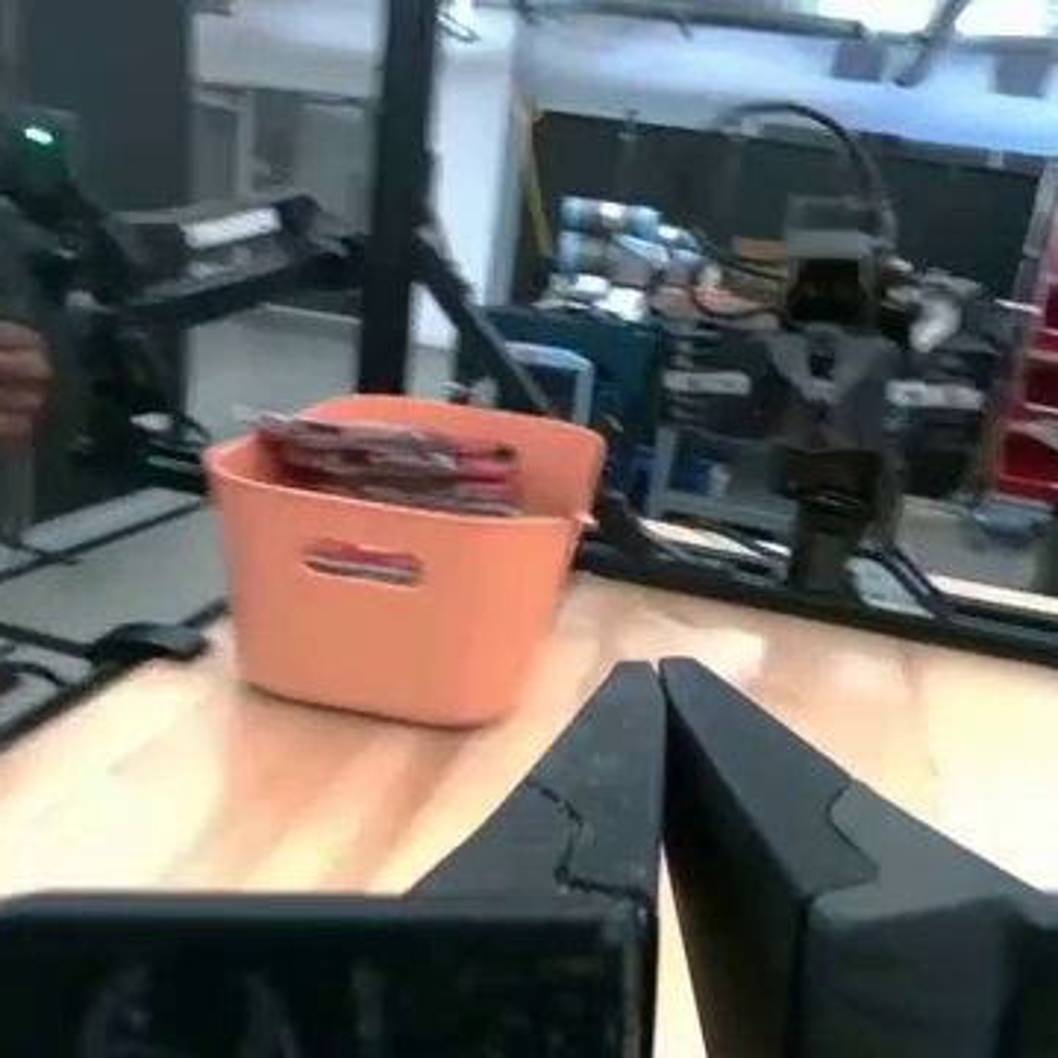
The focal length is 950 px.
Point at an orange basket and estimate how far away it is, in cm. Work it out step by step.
Location: (392, 598)
Edges: (225, 531), (561, 583)
Size in the image = sqrt((561 - 225)^2 + (583 - 531)^2) = 340 px
Actual size ≈ 16.4 cm
Distance from the camera = focal length * actual size / size in the image = 950 * 16.4 / 340 = 45.8 cm
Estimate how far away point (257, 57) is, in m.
3.958
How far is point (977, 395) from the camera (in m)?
0.510
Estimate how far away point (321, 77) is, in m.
3.964
